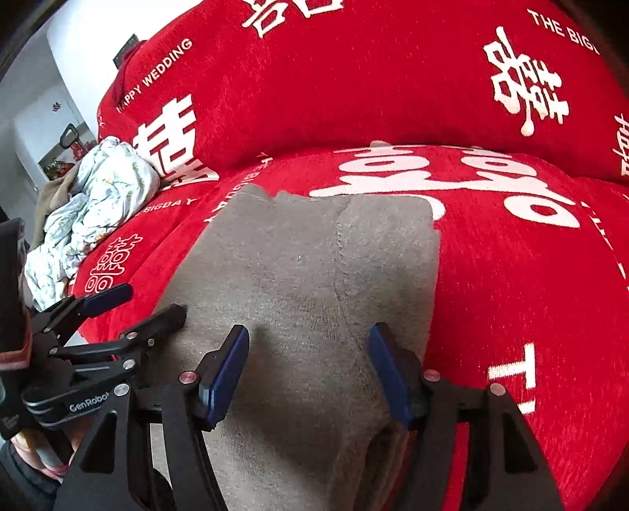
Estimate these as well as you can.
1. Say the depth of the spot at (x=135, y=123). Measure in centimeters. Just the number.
55.7
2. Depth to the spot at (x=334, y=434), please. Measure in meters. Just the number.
0.088
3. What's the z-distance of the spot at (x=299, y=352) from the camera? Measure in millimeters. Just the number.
117
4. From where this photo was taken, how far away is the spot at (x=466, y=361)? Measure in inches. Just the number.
4.8
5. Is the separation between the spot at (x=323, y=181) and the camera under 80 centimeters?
Yep.
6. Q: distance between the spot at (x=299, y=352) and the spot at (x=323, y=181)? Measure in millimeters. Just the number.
273
